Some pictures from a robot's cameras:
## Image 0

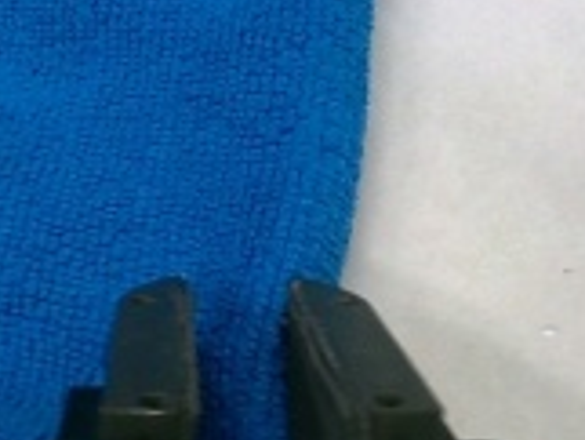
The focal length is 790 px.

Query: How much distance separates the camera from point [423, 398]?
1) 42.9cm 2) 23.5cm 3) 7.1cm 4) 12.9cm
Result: 3
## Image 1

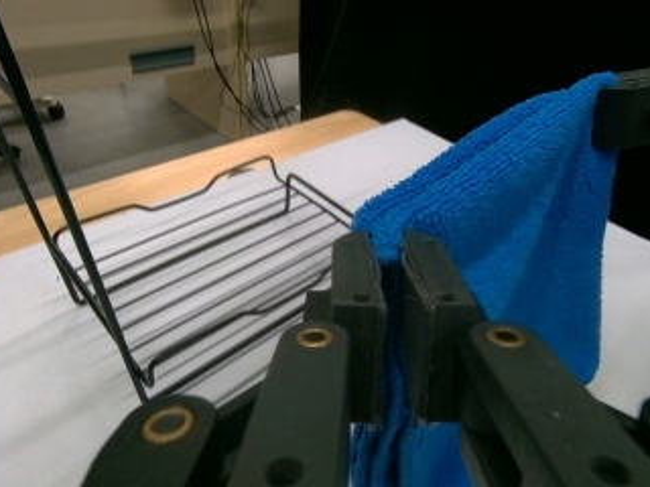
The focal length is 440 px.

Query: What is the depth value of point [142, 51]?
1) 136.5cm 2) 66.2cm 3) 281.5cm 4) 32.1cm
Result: 1
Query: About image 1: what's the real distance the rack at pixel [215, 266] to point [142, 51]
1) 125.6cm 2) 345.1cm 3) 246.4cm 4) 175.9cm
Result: 1
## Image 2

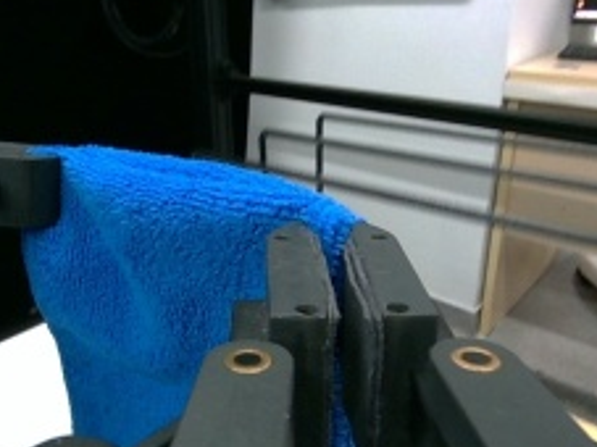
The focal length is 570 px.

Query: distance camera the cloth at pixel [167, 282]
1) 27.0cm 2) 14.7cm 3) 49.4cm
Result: 2
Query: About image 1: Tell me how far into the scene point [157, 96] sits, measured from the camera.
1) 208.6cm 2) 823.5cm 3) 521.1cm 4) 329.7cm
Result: 1
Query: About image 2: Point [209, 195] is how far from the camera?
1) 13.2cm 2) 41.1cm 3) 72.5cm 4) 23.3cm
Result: 1
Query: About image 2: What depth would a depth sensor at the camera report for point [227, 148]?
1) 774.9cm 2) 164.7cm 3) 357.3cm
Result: 2
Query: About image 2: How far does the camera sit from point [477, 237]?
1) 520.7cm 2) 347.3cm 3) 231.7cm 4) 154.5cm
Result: 4
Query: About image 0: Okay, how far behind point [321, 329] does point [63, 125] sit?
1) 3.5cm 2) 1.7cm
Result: 1
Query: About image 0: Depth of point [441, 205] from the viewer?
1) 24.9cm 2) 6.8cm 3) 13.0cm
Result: 3
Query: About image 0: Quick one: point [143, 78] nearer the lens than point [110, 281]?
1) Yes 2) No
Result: 2
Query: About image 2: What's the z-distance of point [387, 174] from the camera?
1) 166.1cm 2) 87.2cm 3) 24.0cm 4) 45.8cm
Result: 1
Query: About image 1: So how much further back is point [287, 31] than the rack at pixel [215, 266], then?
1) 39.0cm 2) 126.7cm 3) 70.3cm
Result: 2
